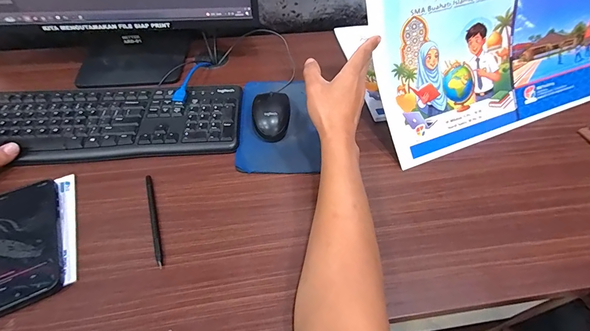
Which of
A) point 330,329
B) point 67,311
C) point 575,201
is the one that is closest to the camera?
point 330,329

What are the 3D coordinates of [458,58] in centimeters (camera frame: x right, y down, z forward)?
(24.9, -16.4, 47.0)

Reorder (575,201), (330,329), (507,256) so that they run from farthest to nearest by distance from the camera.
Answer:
1. (575,201)
2. (507,256)
3. (330,329)

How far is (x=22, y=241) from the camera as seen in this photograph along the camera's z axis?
36.3 centimetres

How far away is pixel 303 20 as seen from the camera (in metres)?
0.715

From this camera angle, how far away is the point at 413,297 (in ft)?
1.117

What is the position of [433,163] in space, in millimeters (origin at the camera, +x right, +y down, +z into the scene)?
(205, -3, 458)

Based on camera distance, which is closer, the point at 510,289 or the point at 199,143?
the point at 510,289

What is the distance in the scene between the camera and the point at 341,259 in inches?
11.41

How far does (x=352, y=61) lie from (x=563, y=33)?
1.287 ft

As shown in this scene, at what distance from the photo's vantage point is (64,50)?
652 mm

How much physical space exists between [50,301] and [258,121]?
33.8cm

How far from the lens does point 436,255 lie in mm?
372

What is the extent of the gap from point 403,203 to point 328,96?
17.8 centimetres

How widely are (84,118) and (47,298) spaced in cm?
27.3

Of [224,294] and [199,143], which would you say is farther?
[199,143]

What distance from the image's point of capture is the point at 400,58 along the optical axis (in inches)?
17.57

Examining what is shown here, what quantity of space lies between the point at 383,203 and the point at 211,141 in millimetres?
265

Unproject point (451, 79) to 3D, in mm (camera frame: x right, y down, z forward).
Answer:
(241, -132, 474)

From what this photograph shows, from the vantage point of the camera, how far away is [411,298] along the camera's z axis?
1.115 feet

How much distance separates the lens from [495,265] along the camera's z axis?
1.195 ft

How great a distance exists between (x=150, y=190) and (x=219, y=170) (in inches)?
3.80

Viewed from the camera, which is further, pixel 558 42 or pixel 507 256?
pixel 558 42
